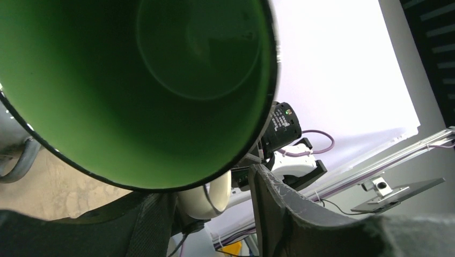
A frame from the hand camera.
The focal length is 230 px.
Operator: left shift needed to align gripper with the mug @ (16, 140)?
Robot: Yep.
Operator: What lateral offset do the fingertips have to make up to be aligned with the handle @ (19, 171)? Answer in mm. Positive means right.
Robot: -243
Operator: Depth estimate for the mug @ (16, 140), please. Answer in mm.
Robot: 276
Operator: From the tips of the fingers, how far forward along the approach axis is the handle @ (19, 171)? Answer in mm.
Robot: 66
